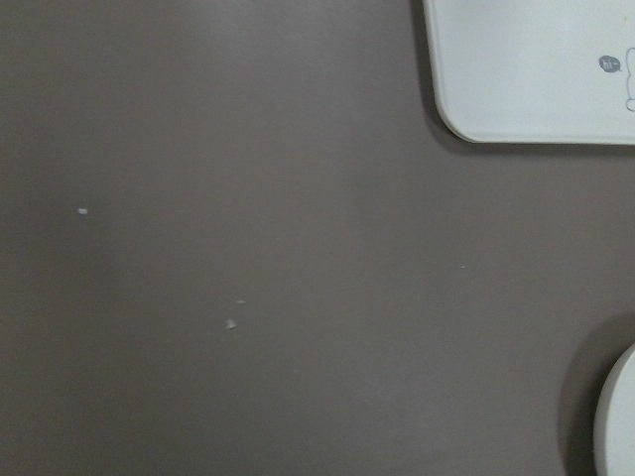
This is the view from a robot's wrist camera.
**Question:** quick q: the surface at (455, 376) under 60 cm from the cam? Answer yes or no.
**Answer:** yes

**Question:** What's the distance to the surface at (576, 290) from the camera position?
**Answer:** 39.8 cm

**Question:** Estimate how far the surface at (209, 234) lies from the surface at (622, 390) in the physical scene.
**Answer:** 37.6 cm

